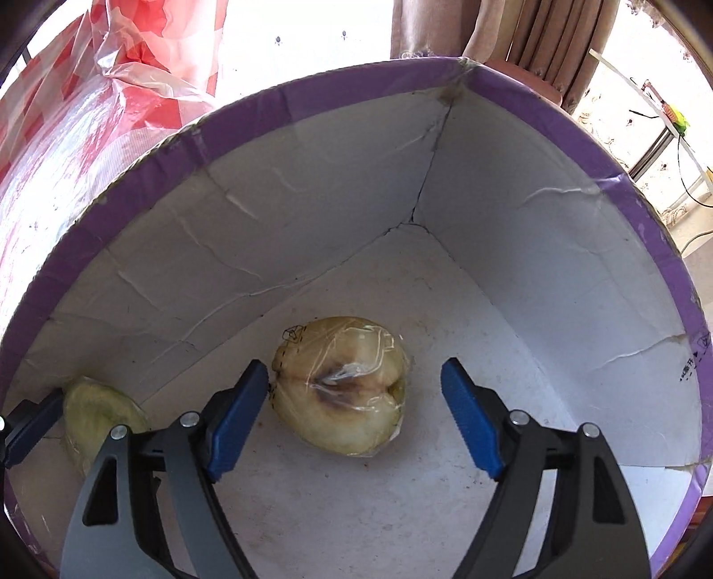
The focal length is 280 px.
Need depth of the yellowish wrapped fruit @ <340, 385> from the camera. In cm, please. Reply in plain English.
Seen from the camera, the yellowish wrapped fruit @ <340, 385> lies at a depth of 11.0 cm.
The box walls @ <556, 276> and the yellowish wrapped fruit @ <340, 385>: distance (cm)? Reply in plain English.
The straight-line distance between the box walls @ <556, 276> and the yellowish wrapped fruit @ <340, 385> is 11.6 cm.
Where along the depth axis is the box walls @ <556, 276>, counting from the camera (cm)? Reply in plain English.
The distance from the camera to the box walls @ <556, 276> comes out to 10.9 cm.
Along the viewing direction, how far away is the point at <337, 162> (cm)? Reply in plain English.
The distance between the lens and the point at <337, 162> is 9.4 cm.
what depth is the point at <402, 63> at
In cm, please. Reply in plain English.
Along the camera's viewing axis, the point at <402, 63> is 6.6 cm out.
How much distance separates the camera from the point at <368, 417> (cm)? Reply in plain English.
The point at <368, 417> appears at a camera distance of 10.5 cm.
The point at <402, 450> is how far from the point at <555, 166> (cm)? Reply in plain English.
The distance separating the point at <555, 166> and the point at <402, 450> is roughly 15.4 cm.
Which is the closer of the two, the point at <555, 166> or the point at <449, 335>? Reply in plain English.
From the camera's viewpoint, the closer of the point at <555, 166> and the point at <449, 335> is the point at <555, 166>.
